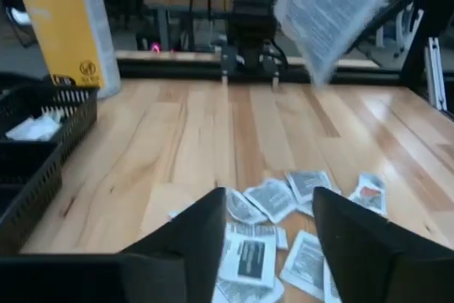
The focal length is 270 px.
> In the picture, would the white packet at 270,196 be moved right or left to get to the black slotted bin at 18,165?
Left.
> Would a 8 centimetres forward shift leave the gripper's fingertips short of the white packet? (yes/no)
Yes.
